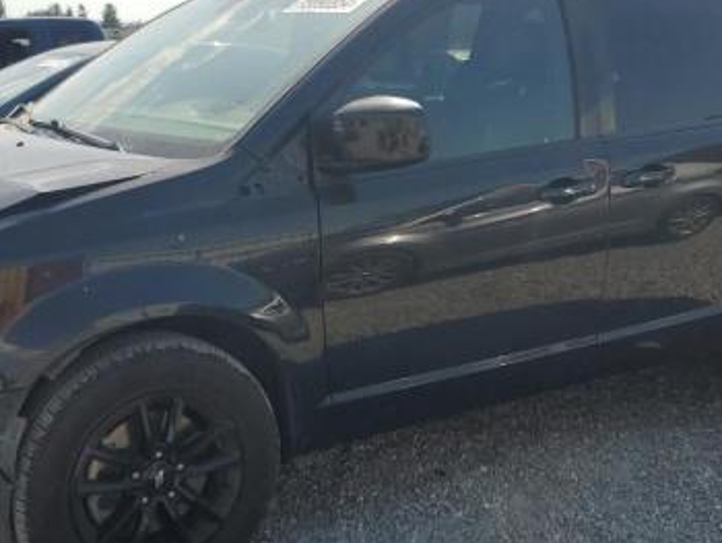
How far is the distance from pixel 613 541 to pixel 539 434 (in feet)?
2.80

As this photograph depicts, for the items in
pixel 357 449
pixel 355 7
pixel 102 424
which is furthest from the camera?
pixel 357 449

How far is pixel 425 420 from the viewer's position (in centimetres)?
360

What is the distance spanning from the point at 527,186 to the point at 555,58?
0.52 meters

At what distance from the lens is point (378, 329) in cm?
335

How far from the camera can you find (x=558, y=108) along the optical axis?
373 cm

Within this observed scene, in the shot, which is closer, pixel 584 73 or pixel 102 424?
pixel 102 424

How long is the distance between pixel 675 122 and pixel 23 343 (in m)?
2.57

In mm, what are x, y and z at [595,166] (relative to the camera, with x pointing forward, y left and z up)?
(3746, -835, 376)

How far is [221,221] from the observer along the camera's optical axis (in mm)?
3026

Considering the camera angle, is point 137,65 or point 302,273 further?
point 137,65

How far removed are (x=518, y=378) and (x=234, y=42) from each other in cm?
158

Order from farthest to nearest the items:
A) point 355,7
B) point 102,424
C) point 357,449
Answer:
point 357,449 > point 355,7 > point 102,424

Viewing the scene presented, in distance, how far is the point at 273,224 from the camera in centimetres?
310

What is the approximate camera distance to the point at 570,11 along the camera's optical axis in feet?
12.5

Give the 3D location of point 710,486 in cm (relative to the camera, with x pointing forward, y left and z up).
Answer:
(391, -130, -80)

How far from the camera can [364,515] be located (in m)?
3.62

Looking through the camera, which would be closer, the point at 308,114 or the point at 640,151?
the point at 308,114

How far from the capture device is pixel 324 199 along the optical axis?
3.18m

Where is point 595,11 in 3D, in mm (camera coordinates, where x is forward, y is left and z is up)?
(3874, -862, 958)

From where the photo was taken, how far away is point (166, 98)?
11.8 ft

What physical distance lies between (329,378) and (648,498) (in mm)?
1337

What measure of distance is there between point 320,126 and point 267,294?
531 millimetres
